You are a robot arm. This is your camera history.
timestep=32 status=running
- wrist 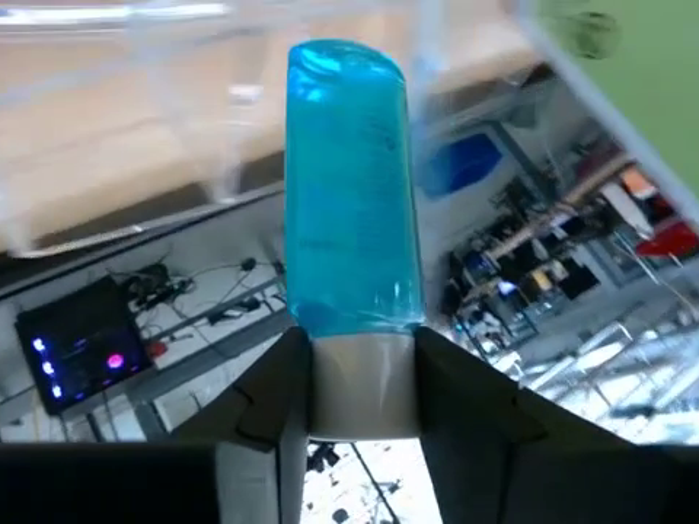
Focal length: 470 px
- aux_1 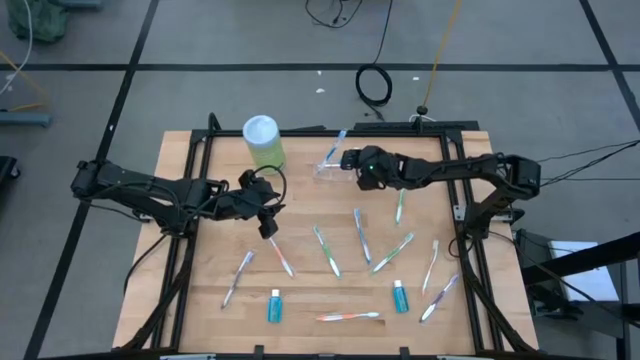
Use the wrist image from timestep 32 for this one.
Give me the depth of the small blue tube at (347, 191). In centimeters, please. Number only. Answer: 10
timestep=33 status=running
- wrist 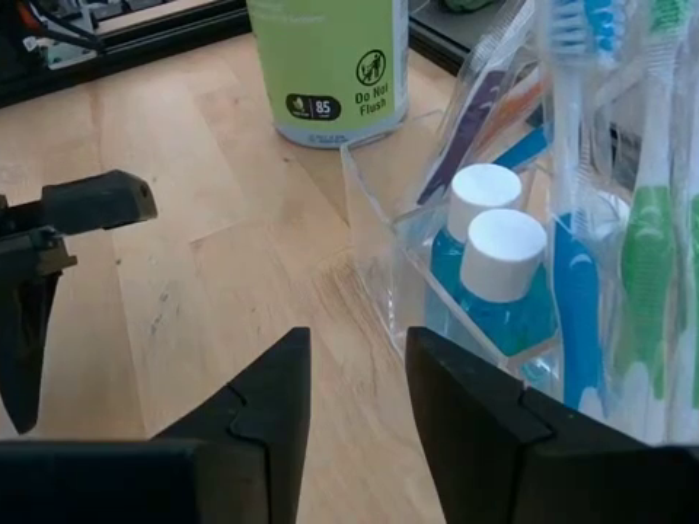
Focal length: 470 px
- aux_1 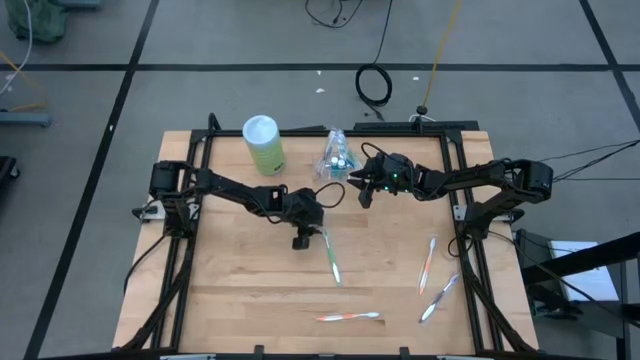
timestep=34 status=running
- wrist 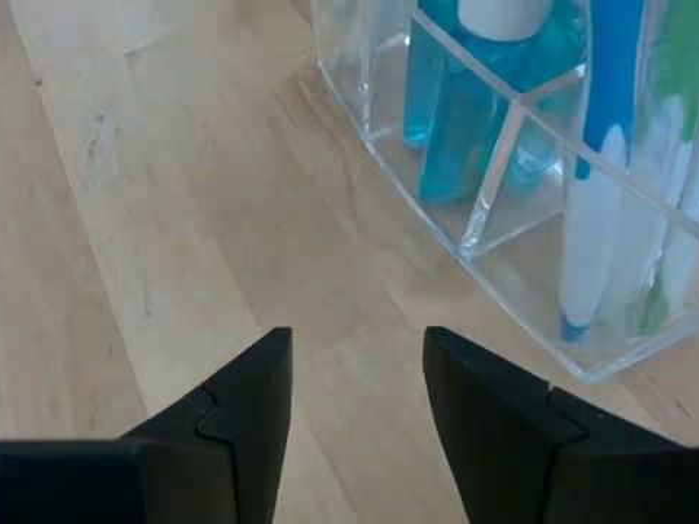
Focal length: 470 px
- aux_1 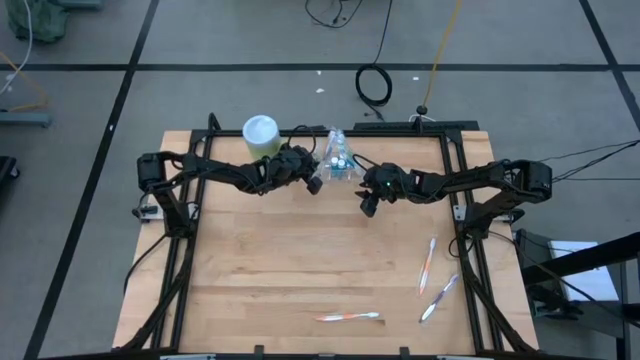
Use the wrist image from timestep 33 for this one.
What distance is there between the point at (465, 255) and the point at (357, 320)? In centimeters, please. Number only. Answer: 10
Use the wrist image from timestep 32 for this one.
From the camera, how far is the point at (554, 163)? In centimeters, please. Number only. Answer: 334
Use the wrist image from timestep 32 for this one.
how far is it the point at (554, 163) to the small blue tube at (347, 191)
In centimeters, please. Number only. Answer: 359
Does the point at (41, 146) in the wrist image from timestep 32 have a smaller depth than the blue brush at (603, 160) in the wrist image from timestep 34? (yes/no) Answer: No
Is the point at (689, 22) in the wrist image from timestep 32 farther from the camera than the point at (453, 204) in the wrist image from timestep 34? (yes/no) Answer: Yes
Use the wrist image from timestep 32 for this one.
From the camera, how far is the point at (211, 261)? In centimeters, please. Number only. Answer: 264
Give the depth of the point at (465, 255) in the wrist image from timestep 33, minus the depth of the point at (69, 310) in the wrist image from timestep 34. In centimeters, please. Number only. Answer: -2
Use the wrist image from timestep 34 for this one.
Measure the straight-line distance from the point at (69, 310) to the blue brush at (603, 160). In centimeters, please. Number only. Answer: 18
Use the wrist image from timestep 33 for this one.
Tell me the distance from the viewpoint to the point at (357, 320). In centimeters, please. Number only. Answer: 24
